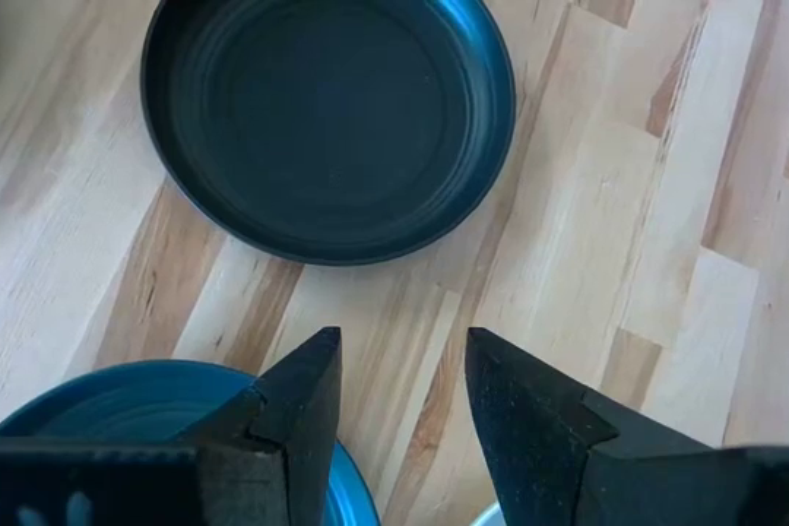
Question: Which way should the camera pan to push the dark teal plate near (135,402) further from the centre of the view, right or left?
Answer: right

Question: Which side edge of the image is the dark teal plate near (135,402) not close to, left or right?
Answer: right

